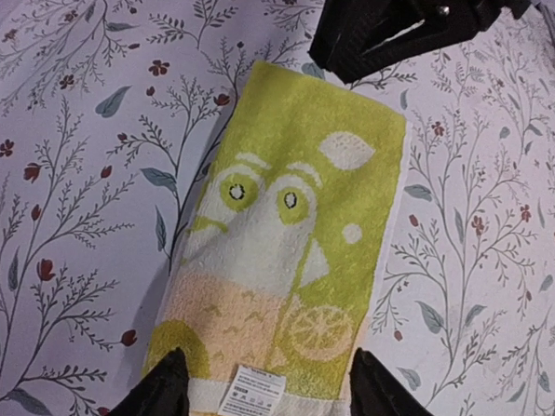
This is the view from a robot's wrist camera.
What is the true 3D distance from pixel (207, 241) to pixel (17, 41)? ~11.3 in
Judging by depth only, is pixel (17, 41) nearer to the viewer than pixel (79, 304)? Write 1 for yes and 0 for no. 0
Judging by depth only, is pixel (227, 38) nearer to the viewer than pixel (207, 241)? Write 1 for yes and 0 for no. 0
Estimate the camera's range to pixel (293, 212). ~7.6 in
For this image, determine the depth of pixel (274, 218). ~7.5 in
